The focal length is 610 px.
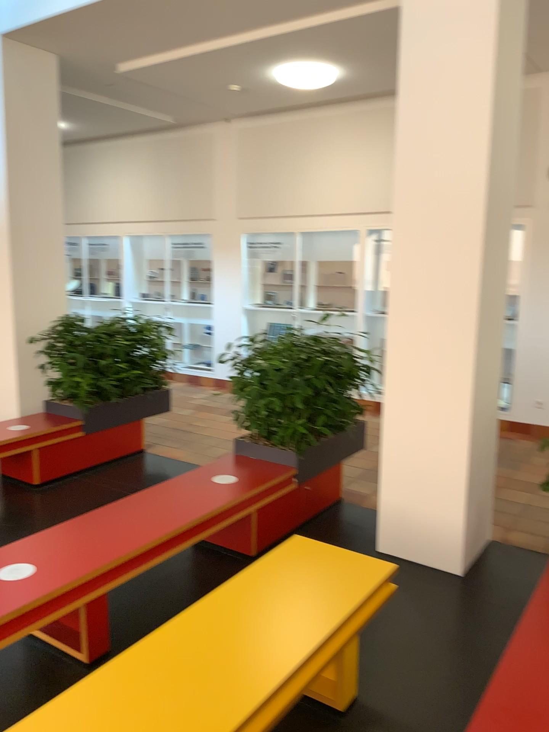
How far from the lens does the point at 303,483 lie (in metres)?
3.90

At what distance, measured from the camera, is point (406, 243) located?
130 inches

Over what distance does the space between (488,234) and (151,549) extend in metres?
2.31

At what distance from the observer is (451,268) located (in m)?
3.21

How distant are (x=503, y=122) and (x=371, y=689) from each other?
278 cm

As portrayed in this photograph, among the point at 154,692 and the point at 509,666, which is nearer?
the point at 154,692

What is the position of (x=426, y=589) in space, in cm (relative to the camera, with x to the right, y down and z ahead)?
(81, 123, 324)

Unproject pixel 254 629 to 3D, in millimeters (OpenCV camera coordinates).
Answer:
(-65, 928, 2084)

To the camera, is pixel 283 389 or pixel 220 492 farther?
pixel 283 389

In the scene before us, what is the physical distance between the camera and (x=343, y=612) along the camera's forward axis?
2.20 m

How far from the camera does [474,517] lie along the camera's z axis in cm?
356

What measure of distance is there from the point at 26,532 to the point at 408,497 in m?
2.48

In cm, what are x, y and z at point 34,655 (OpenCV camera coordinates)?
(-104, 129, 265)

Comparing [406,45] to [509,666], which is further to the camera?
[406,45]

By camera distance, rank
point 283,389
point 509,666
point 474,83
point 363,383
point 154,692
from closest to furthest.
point 154,692 → point 509,666 → point 474,83 → point 283,389 → point 363,383

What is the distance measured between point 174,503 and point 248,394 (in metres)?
0.96

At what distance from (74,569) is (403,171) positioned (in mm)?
2529

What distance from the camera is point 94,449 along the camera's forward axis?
4973 millimetres

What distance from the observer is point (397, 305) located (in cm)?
339

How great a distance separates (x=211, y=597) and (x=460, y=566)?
5.70 ft

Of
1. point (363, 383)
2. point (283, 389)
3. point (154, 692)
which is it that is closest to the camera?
point (154, 692)

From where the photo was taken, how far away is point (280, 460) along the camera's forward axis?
391 centimetres

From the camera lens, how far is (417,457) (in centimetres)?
344
